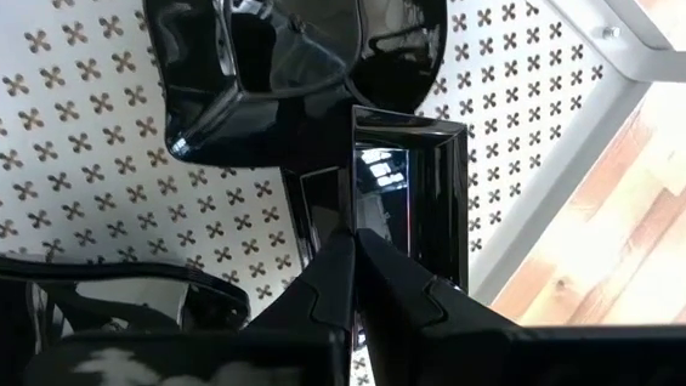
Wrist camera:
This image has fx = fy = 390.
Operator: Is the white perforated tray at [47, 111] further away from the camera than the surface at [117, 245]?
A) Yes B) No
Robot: B
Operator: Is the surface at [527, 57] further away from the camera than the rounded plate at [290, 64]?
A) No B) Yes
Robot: B
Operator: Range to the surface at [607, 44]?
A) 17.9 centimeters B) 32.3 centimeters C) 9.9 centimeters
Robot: A
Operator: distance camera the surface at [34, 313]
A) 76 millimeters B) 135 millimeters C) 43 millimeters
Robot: B
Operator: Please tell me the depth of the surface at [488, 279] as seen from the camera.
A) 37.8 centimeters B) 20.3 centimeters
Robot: B
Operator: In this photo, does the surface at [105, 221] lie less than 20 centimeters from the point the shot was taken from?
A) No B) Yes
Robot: B
